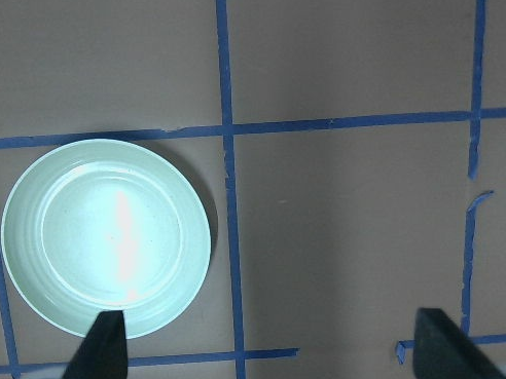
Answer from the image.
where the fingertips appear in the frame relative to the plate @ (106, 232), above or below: Below.
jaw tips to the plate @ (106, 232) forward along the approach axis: 31 cm.
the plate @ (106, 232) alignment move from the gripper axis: Left: 14 cm; down: 5 cm.
